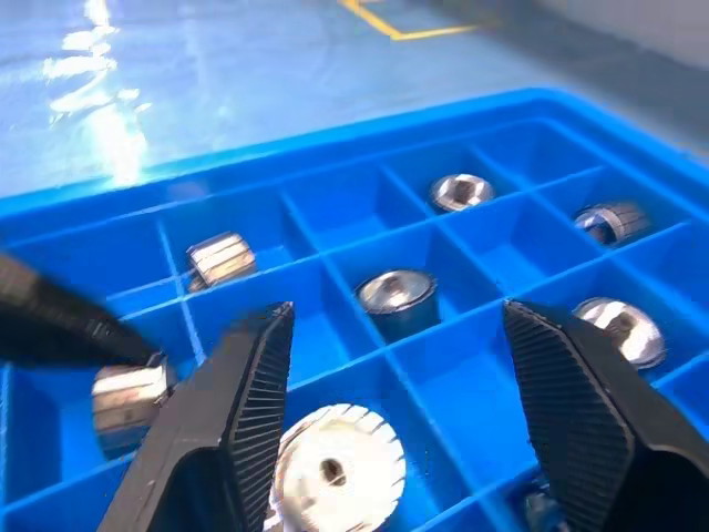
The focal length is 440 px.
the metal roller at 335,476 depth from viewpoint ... 13 cm
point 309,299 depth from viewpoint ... 19 cm
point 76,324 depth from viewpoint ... 10 cm
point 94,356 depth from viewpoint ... 11 cm
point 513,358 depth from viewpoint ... 9 cm
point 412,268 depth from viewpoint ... 19 cm
